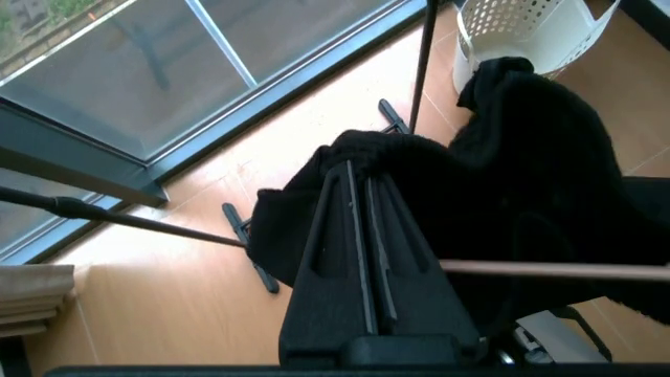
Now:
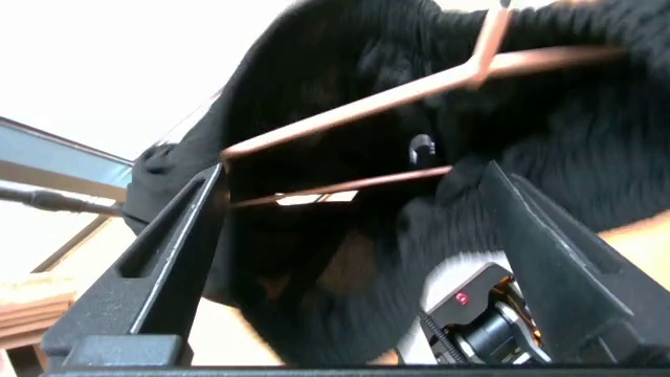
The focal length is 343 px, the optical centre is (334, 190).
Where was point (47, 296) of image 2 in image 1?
[43, 289]
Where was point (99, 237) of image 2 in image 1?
[105, 236]
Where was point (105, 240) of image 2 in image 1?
[107, 236]
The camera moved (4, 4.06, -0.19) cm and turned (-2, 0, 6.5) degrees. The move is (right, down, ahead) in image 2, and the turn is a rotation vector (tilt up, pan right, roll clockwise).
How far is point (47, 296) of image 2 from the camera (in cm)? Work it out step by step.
Same point in image 1: (43, 289)
Lens distortion: small
With the camera's turn undone = (43, 289) rotated by (2, 0, -6.5) degrees = (58, 308)
Disparity in y = 308 - 296 = 12 px
Pixels from centre = 308 - 190 = 118 px
Depth = (focal length * move down - pixels from centre * move ahead) / disparity = (343 * 4.06 - 118 * (-0.19)) / 12 = (1392.58 - (-22.42)) / 12 = 1415 / 12 = 117.9 cm
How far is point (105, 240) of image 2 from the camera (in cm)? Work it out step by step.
Same point in image 1: (107, 236)
Lens distortion: small
With the camera's turn undone = (107, 236) rotated by (2, 0, -6.5) degrees = (114, 249)
Disparity in x = 114 - 105 = 9 px, too small to triangulate
Estimated depth ≈ 137.5 cm
